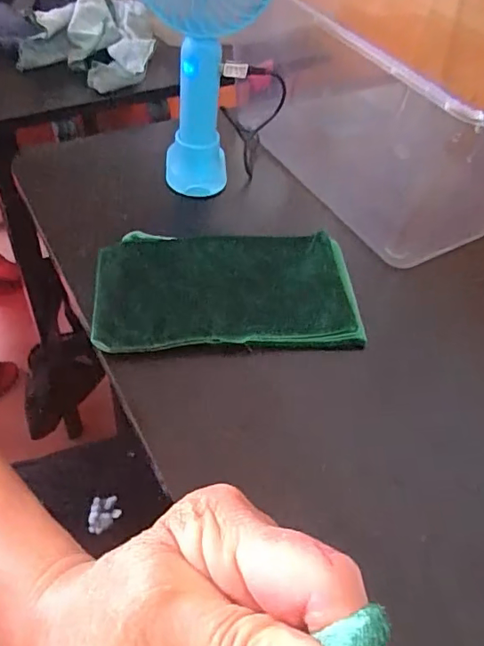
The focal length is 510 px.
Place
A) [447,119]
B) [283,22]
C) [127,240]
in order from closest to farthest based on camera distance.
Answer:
[127,240] < [447,119] < [283,22]

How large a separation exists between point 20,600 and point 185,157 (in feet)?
1.155

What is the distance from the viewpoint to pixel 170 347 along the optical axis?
329 mm

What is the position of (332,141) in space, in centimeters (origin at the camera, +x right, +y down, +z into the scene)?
(9.4, -19.0, 52.6)

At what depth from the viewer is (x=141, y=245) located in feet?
1.244

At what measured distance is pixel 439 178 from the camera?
0.534m

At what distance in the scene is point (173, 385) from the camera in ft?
1.138

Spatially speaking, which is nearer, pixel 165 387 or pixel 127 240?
pixel 165 387

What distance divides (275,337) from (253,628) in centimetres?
20.8

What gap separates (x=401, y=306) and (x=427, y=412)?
7.8 cm

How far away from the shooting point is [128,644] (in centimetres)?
15.0

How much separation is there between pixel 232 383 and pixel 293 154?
0.307 meters

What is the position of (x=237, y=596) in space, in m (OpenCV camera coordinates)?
(-0.002, 0.081, 0.156)

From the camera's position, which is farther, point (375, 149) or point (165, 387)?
point (375, 149)

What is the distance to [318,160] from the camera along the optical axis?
1.802ft

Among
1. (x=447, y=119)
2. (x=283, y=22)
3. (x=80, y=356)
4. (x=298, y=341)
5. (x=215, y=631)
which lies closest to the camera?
(x=215, y=631)

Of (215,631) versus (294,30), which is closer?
(215,631)

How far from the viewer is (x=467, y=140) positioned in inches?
19.36

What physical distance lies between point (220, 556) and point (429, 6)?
0.647 metres

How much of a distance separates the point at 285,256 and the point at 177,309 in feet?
0.305

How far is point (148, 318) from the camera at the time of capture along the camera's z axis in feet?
1.112

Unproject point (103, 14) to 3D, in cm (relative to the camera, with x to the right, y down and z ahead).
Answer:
(-16.4, -36.5, 58.0)

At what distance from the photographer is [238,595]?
0.156m
